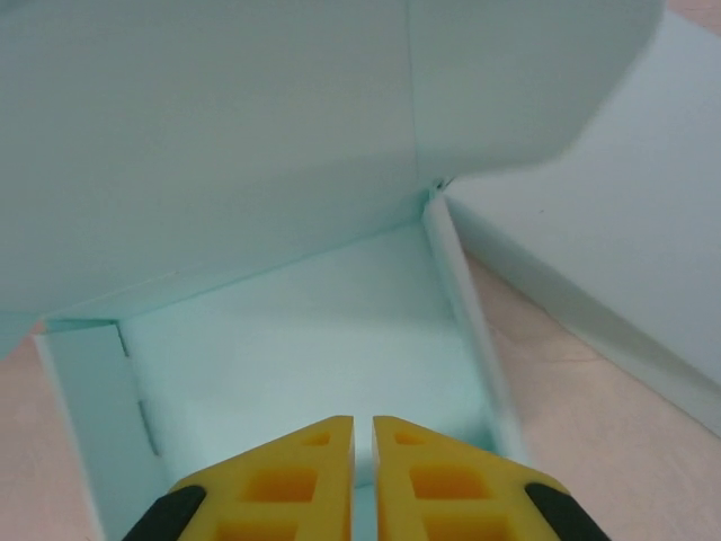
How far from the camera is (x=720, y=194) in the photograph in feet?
0.48

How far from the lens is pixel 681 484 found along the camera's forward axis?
0.17m

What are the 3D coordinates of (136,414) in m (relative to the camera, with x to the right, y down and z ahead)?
(-0.100, 0.065, 0.200)

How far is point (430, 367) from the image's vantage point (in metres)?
0.18

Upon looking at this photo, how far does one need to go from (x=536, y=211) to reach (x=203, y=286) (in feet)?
0.45

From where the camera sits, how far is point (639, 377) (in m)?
0.17

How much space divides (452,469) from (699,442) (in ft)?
0.52

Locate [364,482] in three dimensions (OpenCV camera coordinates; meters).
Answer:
(0.004, 0.085, 0.177)

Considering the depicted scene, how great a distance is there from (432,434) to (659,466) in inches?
5.80

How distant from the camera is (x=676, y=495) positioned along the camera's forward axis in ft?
0.56

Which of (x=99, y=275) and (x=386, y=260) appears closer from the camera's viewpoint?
(x=99, y=275)

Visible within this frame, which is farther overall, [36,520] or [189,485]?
[36,520]

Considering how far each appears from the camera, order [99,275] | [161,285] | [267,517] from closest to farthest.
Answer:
[267,517] < [99,275] < [161,285]

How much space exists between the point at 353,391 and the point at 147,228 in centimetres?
10.9

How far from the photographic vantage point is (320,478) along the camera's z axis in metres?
0.07

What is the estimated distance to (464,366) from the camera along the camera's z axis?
177mm

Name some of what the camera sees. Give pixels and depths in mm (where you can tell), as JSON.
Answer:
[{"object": "tray", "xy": [305, 337], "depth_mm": 191}, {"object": "lid panel", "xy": [225, 124]}]

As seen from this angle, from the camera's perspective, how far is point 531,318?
18.8 centimetres
